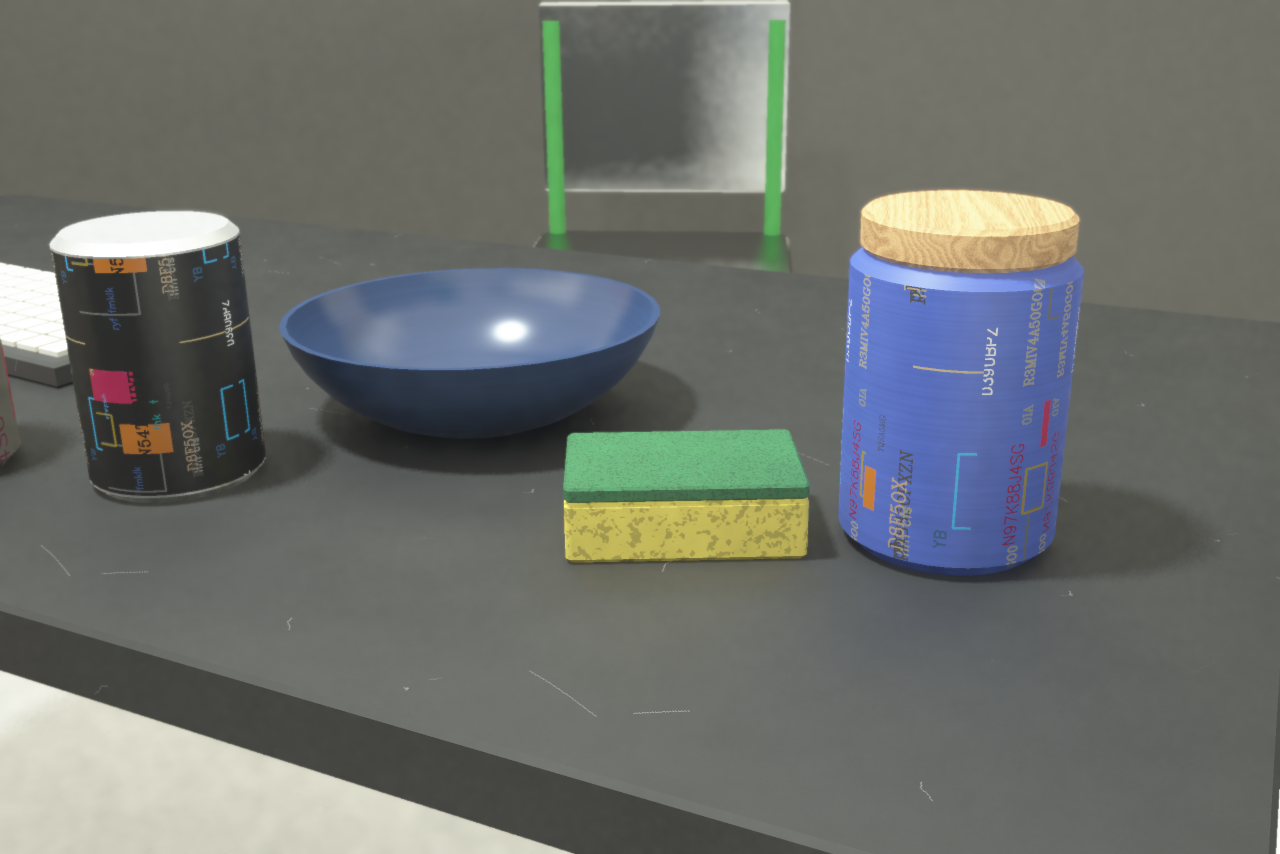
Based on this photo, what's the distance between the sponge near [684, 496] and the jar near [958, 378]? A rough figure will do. ~4 inches
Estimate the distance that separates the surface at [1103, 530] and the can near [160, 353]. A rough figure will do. ~15 inches
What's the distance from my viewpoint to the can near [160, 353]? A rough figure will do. ~21 inches
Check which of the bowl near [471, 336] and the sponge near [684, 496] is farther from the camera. The bowl
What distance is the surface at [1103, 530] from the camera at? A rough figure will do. ~20 inches
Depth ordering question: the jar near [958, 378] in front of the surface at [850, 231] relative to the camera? Yes
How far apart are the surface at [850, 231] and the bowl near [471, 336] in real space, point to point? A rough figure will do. ~89 inches
